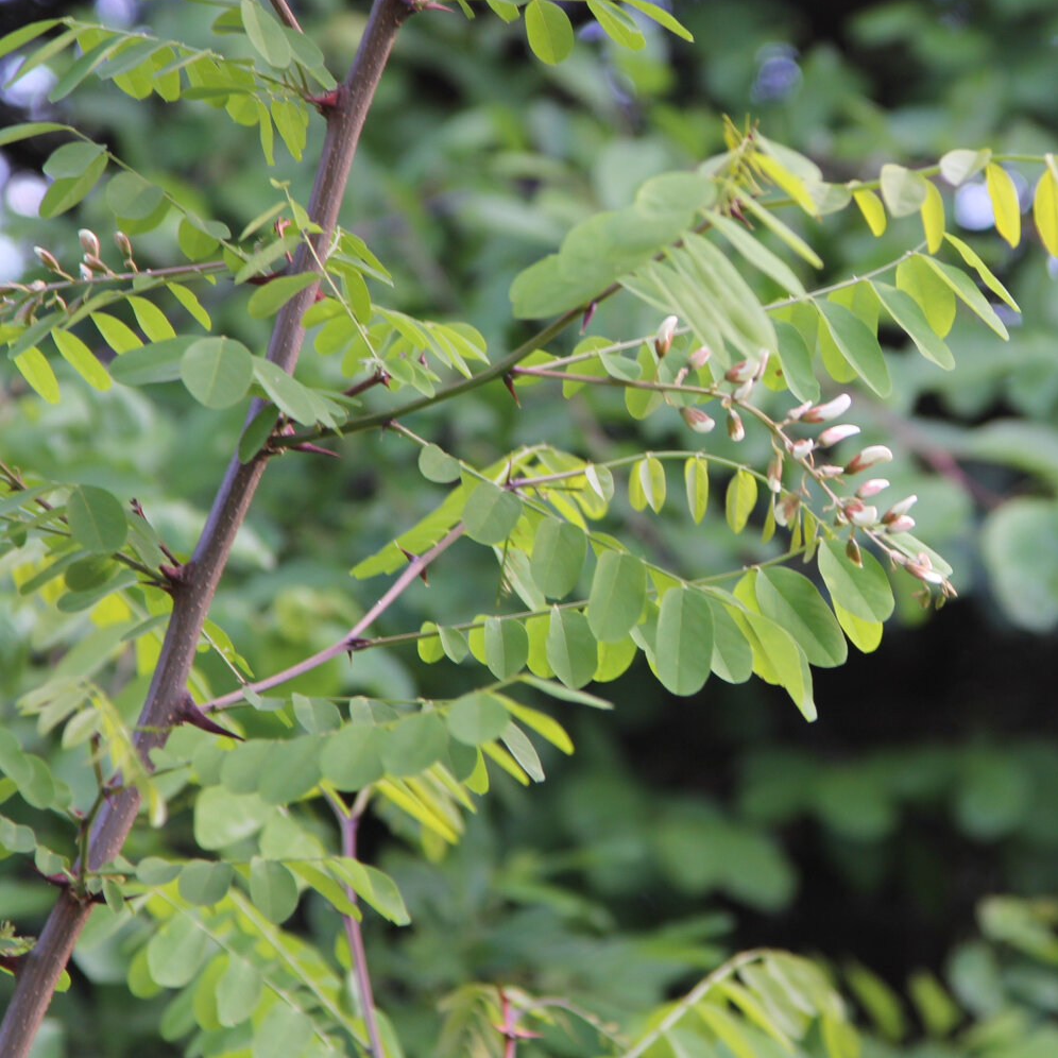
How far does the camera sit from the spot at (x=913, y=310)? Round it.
0.58 m
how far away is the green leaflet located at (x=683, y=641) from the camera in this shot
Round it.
0.56 m
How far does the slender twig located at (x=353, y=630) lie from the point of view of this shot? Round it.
0.60 m
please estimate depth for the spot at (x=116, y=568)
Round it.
0.58 m
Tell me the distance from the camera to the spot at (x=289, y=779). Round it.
0.52 m
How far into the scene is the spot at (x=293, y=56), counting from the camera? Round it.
0.56 m
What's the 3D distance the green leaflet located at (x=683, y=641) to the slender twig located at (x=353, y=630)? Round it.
0.11 m
